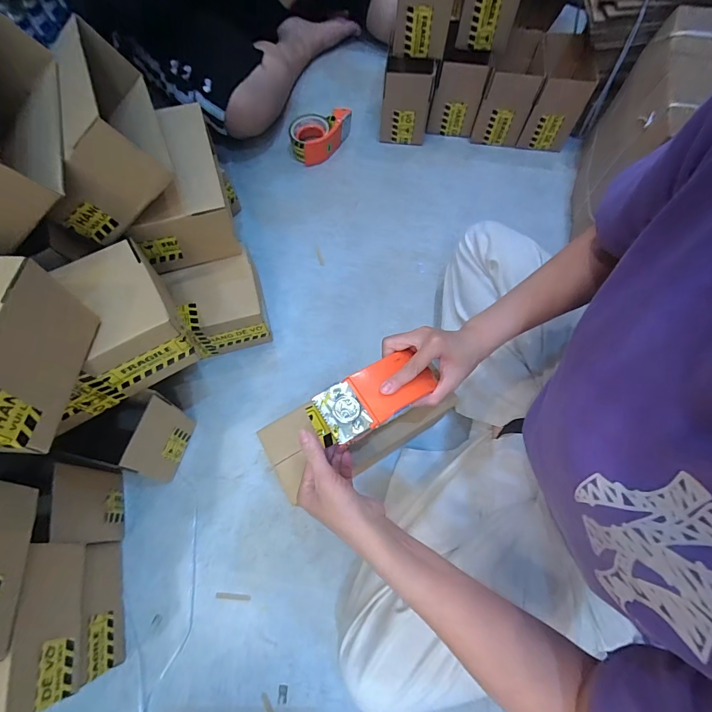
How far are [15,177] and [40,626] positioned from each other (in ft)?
1.50

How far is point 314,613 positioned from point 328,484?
324 mm

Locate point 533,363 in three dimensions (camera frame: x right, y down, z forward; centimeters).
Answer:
(26.4, 1.2, 56.1)

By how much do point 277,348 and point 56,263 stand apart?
34.0 cm

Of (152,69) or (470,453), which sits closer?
(470,453)

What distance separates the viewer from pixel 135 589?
517mm

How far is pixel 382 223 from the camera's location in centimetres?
80.9

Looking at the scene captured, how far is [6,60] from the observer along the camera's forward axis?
45.8cm

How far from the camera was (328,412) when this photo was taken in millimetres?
366

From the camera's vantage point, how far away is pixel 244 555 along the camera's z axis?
0.54 m

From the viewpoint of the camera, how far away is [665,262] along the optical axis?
251 mm

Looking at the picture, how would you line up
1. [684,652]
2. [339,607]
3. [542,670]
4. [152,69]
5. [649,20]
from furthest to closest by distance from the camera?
[152,69] → [649,20] → [339,607] → [542,670] → [684,652]

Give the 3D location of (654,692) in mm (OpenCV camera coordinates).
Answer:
(161, 182, 201)

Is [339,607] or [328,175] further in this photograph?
[328,175]

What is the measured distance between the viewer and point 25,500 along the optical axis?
371mm

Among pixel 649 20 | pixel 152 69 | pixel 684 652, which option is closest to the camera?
pixel 684 652

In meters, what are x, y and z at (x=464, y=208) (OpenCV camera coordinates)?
(0.239, -0.328, 0.838)

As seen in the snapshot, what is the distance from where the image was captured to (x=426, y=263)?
0.76m

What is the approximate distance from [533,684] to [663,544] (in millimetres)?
157

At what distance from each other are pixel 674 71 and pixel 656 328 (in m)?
0.65

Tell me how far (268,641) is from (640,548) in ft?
1.64

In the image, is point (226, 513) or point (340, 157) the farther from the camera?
point (340, 157)

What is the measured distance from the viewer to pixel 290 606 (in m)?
0.52
